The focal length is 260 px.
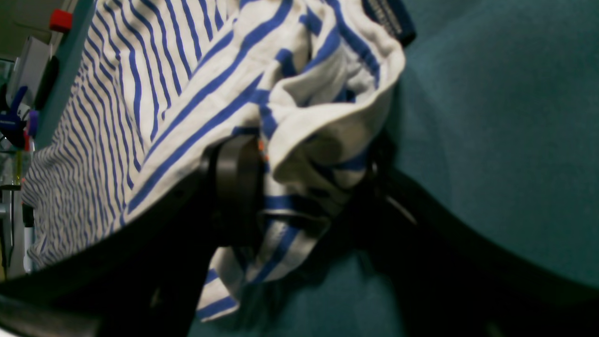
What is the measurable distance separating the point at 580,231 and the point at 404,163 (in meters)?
0.056

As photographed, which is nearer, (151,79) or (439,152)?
(439,152)

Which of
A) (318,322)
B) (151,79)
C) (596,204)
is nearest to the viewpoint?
(596,204)

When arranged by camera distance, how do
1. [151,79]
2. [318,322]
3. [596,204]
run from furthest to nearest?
[151,79], [318,322], [596,204]

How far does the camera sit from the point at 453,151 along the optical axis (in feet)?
0.320

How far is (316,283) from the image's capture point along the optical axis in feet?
0.410

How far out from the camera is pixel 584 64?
78mm

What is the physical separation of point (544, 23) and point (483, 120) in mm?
36

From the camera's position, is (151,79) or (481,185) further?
(151,79)

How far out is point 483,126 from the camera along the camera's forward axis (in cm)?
9.2

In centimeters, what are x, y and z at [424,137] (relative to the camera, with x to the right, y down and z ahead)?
(5.0, -1.2, 10.3)

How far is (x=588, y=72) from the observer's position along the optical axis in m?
0.077

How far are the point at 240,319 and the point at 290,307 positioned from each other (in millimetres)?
39

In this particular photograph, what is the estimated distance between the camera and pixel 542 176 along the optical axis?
0.083m

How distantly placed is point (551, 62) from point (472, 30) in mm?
28

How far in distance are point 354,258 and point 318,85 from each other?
0.249ft

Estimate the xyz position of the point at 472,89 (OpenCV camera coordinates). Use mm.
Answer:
(64, -29, 95)

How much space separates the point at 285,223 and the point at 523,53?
0.102 m

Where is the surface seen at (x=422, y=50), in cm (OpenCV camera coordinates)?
(5.1, -4.9, 10.6)

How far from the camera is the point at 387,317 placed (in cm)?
10.6

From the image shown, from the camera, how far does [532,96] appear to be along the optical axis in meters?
0.085

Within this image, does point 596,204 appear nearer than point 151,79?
Yes

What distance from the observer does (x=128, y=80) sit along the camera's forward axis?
0.258 m
